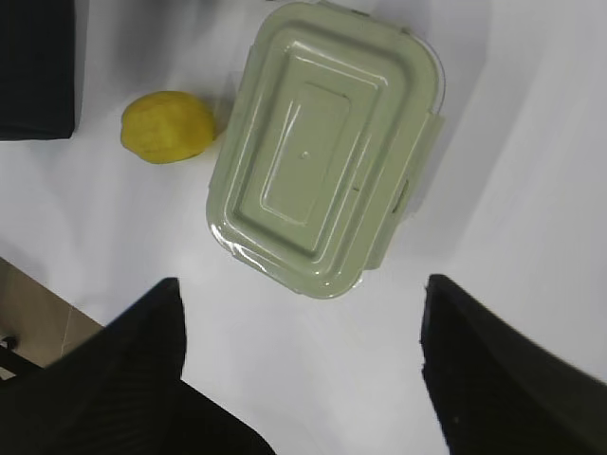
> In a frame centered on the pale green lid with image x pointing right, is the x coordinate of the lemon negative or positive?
negative
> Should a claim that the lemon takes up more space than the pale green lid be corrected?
yes
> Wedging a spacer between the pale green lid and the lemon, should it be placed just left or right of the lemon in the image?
right
